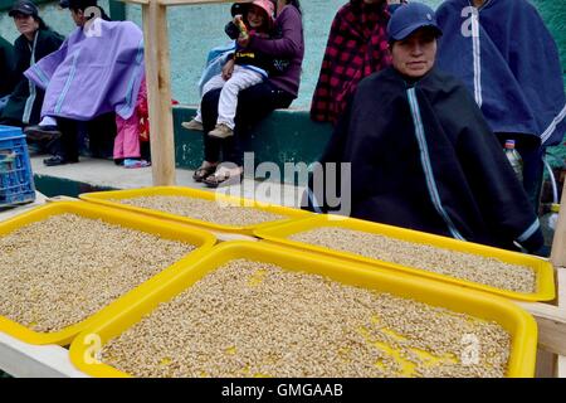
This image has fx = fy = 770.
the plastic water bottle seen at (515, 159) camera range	3.71 meters
